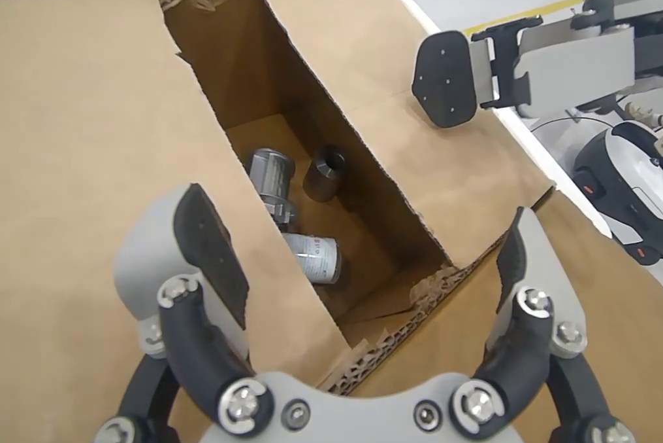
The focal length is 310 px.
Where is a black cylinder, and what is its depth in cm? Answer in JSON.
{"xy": [324, 173], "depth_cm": 28.6}
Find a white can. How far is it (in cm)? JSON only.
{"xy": [315, 258], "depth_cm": 25.2}
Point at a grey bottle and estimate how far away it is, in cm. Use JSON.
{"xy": [271, 175], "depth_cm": 27.2}
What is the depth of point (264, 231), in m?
0.14
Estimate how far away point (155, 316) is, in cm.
7.6
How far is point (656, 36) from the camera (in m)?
0.12
